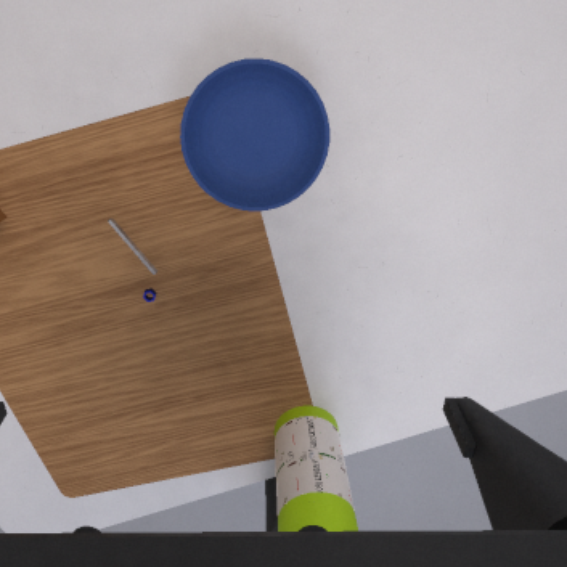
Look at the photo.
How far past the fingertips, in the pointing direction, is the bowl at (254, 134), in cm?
29.1
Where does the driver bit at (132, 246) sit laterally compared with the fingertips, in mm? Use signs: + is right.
-92
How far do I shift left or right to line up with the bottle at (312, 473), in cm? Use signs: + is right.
5.2
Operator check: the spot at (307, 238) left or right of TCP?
right
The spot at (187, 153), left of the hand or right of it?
left
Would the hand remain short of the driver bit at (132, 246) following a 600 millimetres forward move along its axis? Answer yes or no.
no
